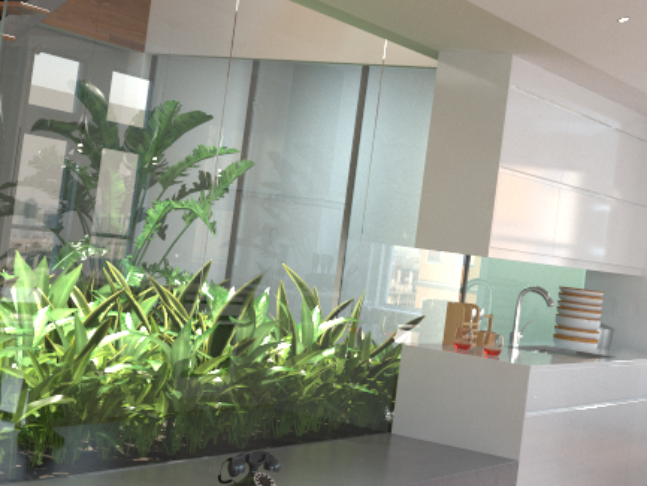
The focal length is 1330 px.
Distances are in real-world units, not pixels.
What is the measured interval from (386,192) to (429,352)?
827 millimetres

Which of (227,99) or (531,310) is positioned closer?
(227,99)

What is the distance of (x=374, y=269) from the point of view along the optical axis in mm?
6224

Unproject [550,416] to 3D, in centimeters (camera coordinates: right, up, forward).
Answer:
(110, -84, 649)

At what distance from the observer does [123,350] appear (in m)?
4.70

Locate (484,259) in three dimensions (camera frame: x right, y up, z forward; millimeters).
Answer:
(887, -89, 7301)

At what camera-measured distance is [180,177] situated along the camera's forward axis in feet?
16.0

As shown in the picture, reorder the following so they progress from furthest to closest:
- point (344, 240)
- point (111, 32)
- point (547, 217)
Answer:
point (547, 217), point (344, 240), point (111, 32)

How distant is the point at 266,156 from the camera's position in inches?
210

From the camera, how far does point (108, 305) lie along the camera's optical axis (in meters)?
4.61

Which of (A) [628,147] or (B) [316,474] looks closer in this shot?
(B) [316,474]

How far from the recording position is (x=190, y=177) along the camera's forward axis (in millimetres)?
4922

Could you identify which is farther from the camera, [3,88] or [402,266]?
[402,266]

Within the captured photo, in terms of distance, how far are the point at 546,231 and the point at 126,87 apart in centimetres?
305

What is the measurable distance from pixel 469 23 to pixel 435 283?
5.39 feet

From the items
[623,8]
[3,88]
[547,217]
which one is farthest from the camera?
[547,217]

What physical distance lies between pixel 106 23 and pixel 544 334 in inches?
177

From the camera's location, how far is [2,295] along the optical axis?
4158 mm

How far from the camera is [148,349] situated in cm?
483

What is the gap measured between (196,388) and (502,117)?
215cm

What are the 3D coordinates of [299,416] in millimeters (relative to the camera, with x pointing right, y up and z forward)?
(-104, -751, 5795)

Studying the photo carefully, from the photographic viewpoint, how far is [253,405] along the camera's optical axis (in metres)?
5.47

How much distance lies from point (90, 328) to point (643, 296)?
4854 millimetres
